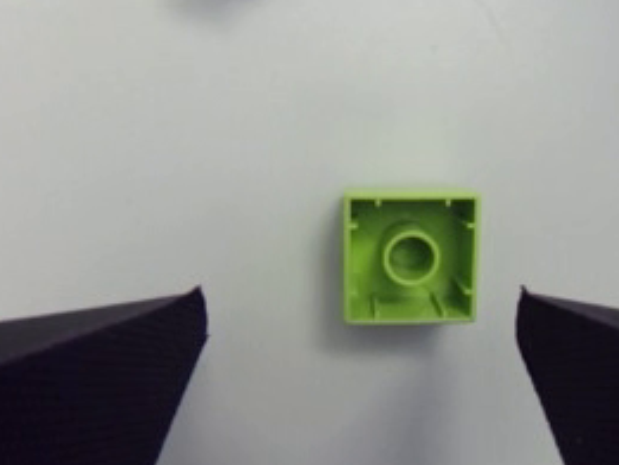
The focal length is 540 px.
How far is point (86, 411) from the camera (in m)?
0.06
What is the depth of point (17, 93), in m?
0.14
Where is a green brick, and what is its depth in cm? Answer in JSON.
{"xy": [411, 228], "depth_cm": 12.7}
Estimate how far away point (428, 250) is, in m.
0.13
